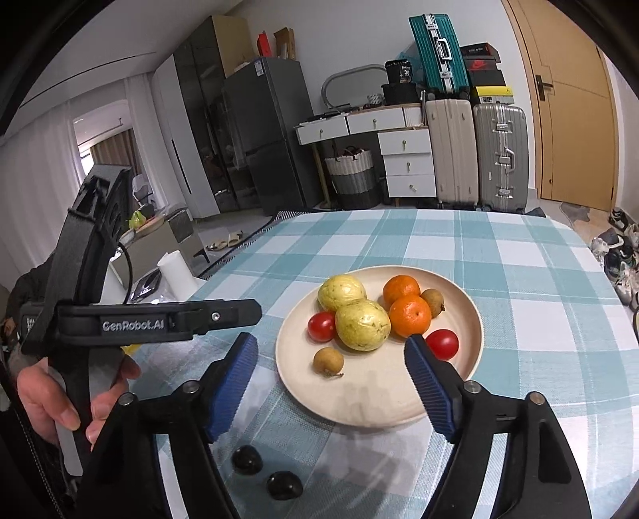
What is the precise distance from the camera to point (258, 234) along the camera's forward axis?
7.213ft

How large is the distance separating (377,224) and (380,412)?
0.37 metres

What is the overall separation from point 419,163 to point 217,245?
74.57 inches

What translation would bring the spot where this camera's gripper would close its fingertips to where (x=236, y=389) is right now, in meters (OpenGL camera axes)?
(-0.040, -0.010, 0.041)

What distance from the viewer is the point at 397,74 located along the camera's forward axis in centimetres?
129.2

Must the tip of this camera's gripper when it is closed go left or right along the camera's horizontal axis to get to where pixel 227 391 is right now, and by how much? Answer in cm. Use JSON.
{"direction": "left", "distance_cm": 4.1}

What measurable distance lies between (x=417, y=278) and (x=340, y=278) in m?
0.10

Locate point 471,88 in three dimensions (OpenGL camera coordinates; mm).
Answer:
(1078, 1449, -1232)

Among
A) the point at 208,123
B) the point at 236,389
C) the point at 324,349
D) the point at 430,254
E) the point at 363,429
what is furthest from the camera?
the point at 208,123

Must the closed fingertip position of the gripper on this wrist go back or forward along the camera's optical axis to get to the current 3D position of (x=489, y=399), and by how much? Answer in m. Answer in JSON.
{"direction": "back", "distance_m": 0.065}

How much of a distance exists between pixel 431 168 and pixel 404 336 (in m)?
1.80

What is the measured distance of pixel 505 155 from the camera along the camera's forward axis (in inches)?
51.06

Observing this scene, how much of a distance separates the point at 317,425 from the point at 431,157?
74.27 inches

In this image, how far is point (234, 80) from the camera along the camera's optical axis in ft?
5.39

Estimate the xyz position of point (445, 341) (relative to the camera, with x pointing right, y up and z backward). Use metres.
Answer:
(0.098, -0.056, -0.189)

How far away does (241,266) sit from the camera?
0.46 metres

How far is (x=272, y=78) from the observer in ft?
5.13

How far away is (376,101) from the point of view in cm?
168.2

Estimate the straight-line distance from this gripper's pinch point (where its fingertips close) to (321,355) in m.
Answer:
0.09

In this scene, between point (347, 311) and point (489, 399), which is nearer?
point (489, 399)

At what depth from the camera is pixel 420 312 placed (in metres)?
0.22

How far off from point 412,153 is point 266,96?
1.34 metres

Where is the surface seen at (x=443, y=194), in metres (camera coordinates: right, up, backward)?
(0.887, 0.644, -1.712)

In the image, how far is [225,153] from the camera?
8.297ft

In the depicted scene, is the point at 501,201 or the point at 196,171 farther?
the point at 196,171

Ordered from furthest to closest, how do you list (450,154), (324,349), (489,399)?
(450,154), (324,349), (489,399)

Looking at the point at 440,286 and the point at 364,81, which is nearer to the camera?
the point at 440,286
